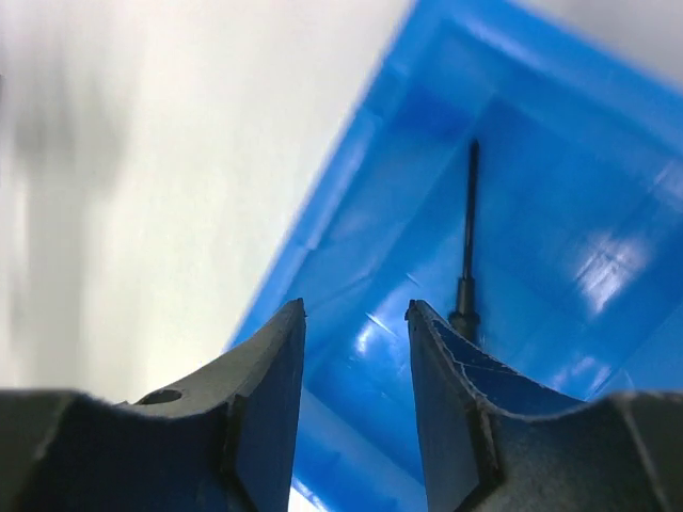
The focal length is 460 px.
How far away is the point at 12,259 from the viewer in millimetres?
395

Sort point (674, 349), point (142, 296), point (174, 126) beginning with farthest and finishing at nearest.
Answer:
point (142, 296)
point (174, 126)
point (674, 349)

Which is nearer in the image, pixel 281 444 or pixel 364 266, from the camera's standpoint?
pixel 281 444

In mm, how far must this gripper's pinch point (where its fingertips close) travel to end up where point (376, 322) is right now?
119

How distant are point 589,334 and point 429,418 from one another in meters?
0.159

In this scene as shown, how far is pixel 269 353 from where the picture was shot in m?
0.098

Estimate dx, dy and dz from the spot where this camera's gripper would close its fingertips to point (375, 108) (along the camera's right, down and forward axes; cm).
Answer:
(0.6, -6.7, 0.7)

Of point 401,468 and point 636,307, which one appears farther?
point 401,468

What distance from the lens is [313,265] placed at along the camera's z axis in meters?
0.203

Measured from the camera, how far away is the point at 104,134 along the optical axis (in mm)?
329

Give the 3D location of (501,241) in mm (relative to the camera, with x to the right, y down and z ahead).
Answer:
(81, -7, 230)

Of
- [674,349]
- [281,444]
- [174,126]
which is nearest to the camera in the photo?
[281,444]

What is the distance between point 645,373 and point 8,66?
466 millimetres

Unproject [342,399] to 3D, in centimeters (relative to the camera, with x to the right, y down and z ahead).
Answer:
(0.1, 8.7, 28.1)

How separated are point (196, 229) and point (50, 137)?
146 mm

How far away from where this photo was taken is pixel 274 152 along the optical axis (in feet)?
0.906

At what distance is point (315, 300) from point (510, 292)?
10.0 cm

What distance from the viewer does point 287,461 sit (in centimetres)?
10.9

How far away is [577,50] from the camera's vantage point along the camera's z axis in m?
0.115

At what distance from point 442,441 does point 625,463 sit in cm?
5.5

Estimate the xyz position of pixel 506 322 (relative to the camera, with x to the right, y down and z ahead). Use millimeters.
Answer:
(86, 35, 236)

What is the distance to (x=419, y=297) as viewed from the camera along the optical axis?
0.829 feet

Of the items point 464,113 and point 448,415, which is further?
point 464,113

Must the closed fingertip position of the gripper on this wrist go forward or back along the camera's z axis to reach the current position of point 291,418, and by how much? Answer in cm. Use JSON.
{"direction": "back", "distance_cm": 3.4}

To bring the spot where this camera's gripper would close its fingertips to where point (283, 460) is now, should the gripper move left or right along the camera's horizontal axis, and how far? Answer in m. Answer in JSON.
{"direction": "left", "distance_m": 0.018}

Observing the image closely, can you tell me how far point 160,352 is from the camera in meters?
0.345

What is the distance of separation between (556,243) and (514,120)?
63 millimetres
